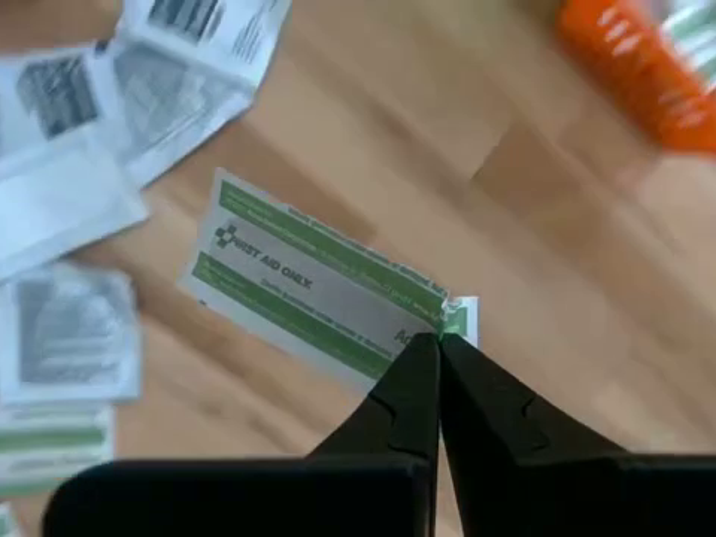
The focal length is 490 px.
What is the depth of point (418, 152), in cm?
22.1
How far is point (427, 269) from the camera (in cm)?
22.4
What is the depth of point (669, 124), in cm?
22.7
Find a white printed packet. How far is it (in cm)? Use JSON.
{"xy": [67, 321], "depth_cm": 18.7}
